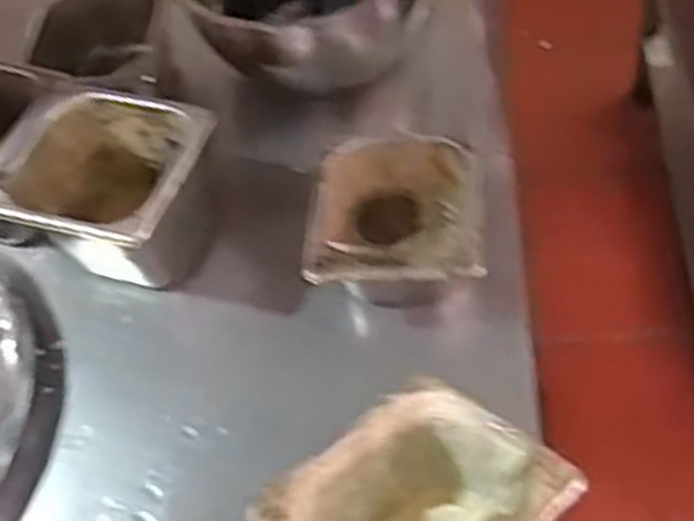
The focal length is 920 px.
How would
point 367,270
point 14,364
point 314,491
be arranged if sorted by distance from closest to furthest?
point 314,491 < point 367,270 < point 14,364

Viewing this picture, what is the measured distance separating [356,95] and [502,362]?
1.289 feet

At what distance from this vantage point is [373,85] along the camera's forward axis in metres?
1.145

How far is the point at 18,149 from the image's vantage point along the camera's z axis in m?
0.959

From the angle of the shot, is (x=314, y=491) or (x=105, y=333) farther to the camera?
(x=105, y=333)

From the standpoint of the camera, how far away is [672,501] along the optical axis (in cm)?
160.0

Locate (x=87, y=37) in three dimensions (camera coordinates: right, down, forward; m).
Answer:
(-0.309, -0.271, 1.173)

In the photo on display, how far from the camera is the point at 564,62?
2136mm

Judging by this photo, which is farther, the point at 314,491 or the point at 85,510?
the point at 85,510

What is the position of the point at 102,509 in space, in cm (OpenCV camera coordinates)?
(-21.2, 22.0, 88.3)

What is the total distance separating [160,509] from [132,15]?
0.632 metres

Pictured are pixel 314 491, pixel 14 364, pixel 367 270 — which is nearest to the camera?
pixel 314 491

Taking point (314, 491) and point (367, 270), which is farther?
point (367, 270)

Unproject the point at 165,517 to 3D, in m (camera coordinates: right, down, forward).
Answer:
(-0.155, 0.226, 0.866)

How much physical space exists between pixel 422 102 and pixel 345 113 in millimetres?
99

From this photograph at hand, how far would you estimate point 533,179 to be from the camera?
229.5cm

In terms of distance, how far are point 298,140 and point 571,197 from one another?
1173 mm

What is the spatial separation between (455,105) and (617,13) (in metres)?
1.045

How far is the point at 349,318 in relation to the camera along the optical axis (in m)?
1.005

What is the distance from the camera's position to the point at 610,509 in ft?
5.406

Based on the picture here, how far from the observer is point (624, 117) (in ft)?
6.604

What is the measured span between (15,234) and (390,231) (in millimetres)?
409

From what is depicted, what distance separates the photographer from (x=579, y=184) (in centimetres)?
219.1
